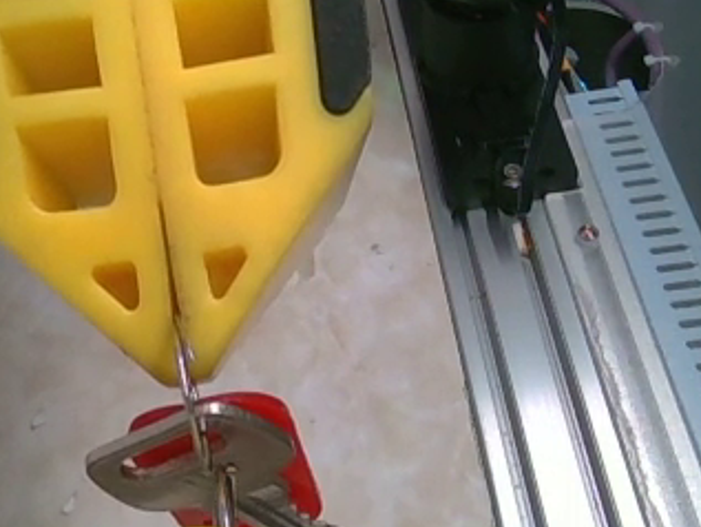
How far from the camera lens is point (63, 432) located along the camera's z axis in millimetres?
426

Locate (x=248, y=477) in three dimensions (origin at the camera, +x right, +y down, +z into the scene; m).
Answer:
(-0.014, 0.029, 0.118)

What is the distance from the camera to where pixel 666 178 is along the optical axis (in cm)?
48.8

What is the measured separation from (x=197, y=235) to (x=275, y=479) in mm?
42

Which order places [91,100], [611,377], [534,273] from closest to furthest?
[91,100]
[611,377]
[534,273]

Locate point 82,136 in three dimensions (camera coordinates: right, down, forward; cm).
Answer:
(-3.1, -1.5, 9.7)

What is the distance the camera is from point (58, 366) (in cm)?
44.9

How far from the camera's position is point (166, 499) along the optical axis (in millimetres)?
117

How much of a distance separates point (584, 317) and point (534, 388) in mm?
47

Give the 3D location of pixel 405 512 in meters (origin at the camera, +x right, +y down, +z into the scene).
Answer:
(0.023, 0.110, 0.393)

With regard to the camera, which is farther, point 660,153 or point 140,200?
point 660,153

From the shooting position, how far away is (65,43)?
0.095 meters

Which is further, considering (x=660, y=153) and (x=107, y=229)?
(x=660, y=153)

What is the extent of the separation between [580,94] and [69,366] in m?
0.330

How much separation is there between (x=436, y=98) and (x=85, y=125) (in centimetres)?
43.8

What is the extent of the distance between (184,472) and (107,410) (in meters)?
0.340

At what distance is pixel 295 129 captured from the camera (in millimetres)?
97

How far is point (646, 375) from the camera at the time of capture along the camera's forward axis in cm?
42.3

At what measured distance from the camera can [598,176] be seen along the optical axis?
0.492 meters

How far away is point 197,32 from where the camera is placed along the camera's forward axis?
98mm

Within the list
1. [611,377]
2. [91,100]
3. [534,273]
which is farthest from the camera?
[534,273]

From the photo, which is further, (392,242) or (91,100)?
(392,242)
